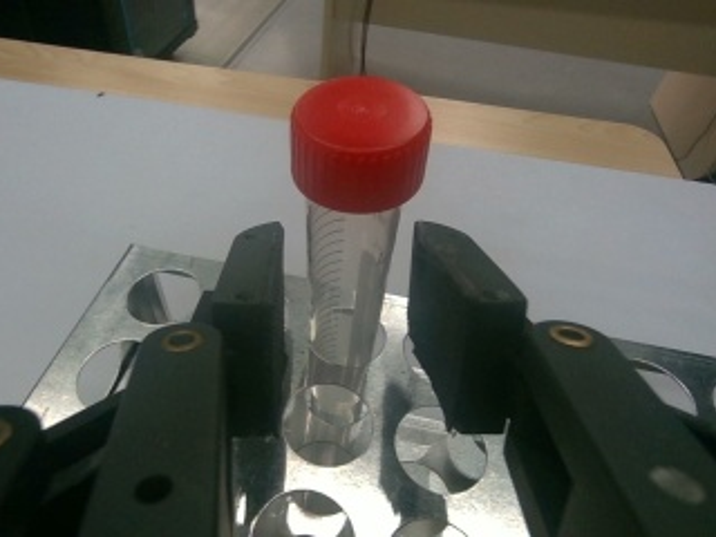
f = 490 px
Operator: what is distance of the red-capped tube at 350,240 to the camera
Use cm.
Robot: around 7.7 centimetres
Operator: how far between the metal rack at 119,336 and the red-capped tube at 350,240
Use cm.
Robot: around 6.5 centimetres
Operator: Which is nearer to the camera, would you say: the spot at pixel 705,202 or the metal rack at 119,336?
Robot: the metal rack at 119,336
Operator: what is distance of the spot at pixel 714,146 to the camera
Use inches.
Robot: around 55.3 inches
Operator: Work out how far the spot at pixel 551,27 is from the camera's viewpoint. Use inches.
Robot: around 50.3 inches
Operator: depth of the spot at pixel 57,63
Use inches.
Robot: around 14.9 inches
